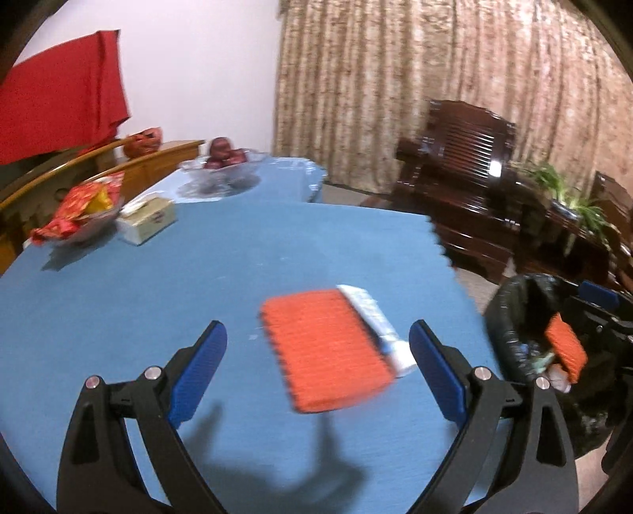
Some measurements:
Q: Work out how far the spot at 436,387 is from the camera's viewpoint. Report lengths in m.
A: 0.08 meters
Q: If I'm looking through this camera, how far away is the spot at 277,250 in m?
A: 0.40 meters
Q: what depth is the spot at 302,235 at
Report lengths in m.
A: 0.45 meters
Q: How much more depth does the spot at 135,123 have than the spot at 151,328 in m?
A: 0.81 meters
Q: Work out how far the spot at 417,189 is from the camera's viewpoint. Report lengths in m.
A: 1.24 meters
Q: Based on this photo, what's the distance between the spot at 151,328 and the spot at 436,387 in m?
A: 0.31 meters
